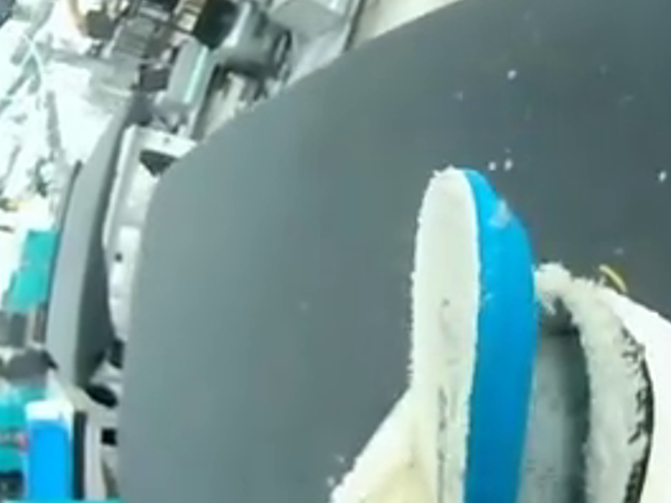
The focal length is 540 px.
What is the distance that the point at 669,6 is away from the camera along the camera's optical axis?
156 mm

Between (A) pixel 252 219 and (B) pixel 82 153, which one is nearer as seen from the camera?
(A) pixel 252 219

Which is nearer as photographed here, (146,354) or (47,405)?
(146,354)

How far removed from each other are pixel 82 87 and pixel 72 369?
2943 mm

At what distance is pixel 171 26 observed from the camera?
10.528 ft

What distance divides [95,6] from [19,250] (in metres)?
1.607

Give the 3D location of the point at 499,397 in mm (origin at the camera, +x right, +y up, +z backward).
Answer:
(28, -25, -86)

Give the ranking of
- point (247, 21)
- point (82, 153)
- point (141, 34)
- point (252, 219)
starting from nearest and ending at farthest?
point (252, 219), point (247, 21), point (141, 34), point (82, 153)

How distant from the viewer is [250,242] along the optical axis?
1.235 ft

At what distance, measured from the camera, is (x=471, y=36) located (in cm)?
24.0

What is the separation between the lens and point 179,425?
0.429m

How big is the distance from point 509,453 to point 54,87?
4010 mm

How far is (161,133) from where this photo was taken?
128.7cm

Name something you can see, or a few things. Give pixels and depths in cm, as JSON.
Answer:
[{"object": "insole", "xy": [479, 382], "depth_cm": 8.7}]

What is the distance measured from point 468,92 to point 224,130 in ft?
1.042

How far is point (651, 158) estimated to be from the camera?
0.491 feet

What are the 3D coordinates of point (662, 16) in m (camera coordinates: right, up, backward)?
(0.110, 0.094, -0.158)

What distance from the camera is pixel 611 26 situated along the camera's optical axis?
176 mm
